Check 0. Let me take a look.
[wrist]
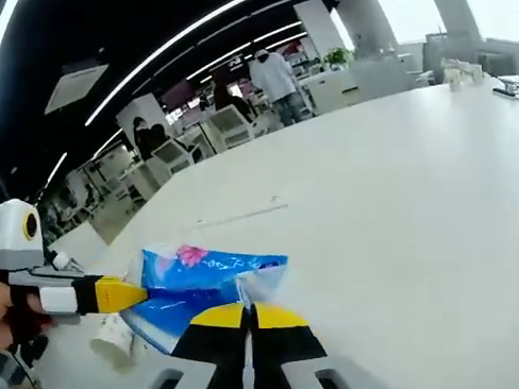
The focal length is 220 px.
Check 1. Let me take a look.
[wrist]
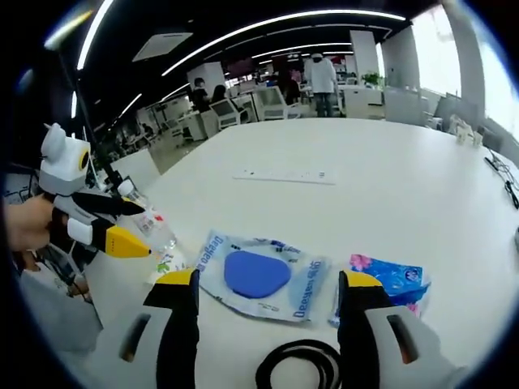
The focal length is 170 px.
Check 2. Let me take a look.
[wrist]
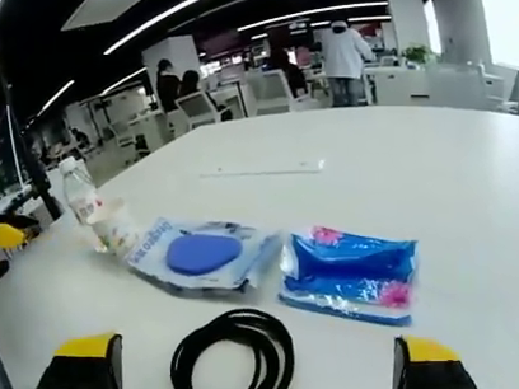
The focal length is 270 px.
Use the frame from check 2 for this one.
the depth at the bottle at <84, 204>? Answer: 1.2 feet
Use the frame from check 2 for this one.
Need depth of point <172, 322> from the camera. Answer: 0.8 feet
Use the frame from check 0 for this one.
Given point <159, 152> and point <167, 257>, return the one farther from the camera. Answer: point <159, 152>
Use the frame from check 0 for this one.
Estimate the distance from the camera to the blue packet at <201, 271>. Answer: 0.5 feet
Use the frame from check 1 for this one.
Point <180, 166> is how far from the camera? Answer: 2.4 feet
